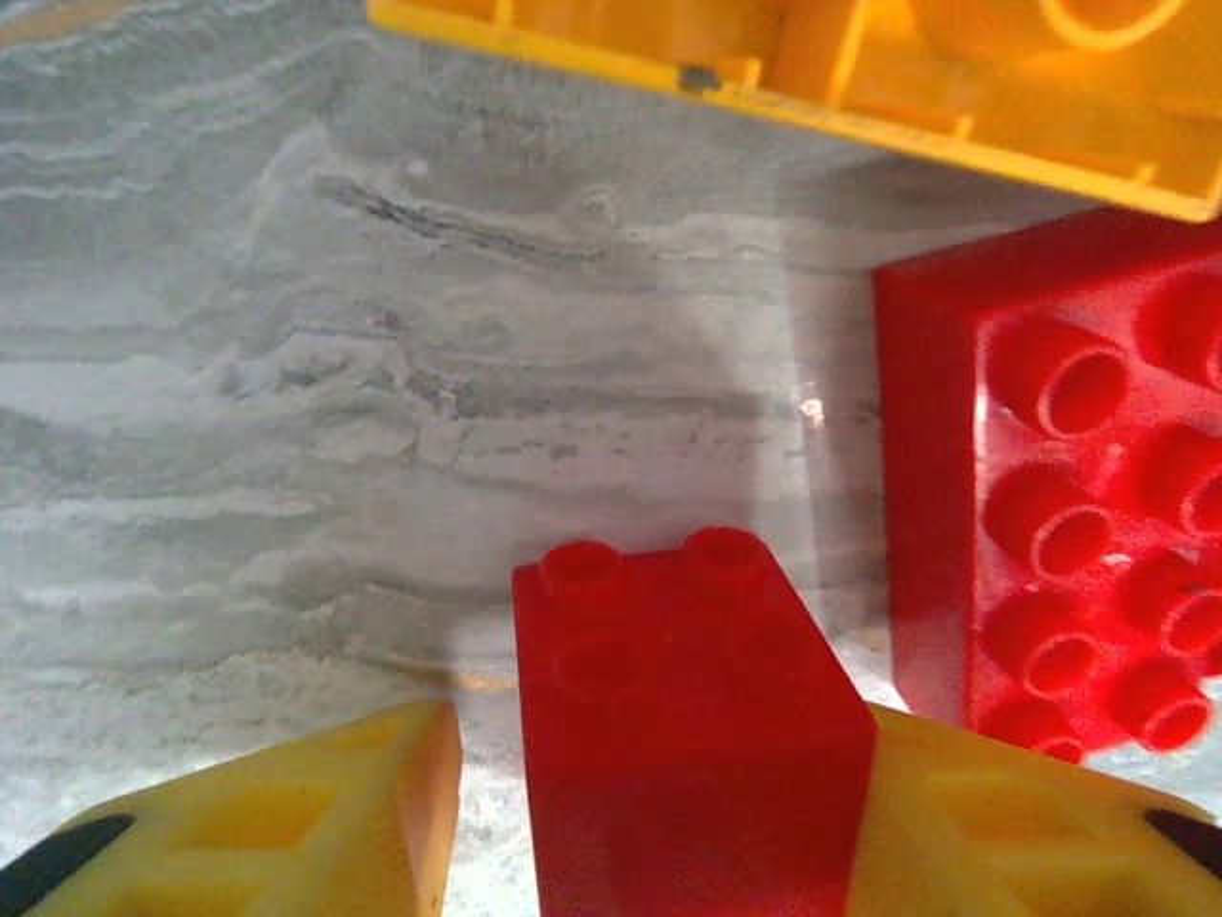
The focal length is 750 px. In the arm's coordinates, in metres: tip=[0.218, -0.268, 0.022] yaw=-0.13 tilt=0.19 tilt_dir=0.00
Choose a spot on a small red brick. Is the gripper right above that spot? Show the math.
Small red brick: pixel (678, 746)
Spot straight below the gripper: (630, 741)
Gap right in the image ≈ 0.000 m
Gap up in the image ≈ 0.021 m
Image right, in the arm's axes = (cos(yaw), sin(yaw)) = (cos(-0.13), sin(-0.13)) = (0.992, -0.130)
Image up, in the arm's axes = (-sin(yaw), cos(yaw)) = (0.130, 0.992)
Move = gap right · image right + gap up · image up = 0.000 · (0.992, -0.130) + 0.021 · (0.130, 0.992) = (0.003, 0.021) m
New position = tip + move = (0.218, -0.268) + (0.003, 0.021) = (0.221, -0.247) m
Length of the move = √(0.003² + 0.021²) = 0.021 m
Lined up (within 0.02 m)? 0.021 ≥ 0.02, so no
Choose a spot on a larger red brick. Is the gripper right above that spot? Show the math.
Larger red brick: pixel (1070, 478)
Spot straight below the gripper: (630, 741)
Gap right in the image ≈ 0.041 m
Gap up in the image ≈ 0.038 m
Image right, in the arm's axes = (cos(yaw), sin(yaw)) = (cos(-0.13), sin(-0.13)) = (0.992, -0.130)
Image up, in the arm's axes = (-sin(yaw), cos(yaw)) = (0.130, 0.992)
Move = gap right · image right + gap up · image up = 0.041 · (0.992, -0.130) + 0.038 · (0.130, 0.992) = (0.046, 0.032) m
New position = tip + move = (0.218, -0.268) + (0.046, 0.032) = (0.264, -0.236) m
Length of the move = √(0.046² + 0.032²) = 0.056 m
Lined up (within 0.02 m)? 0.056 ≥ 0.02, so no
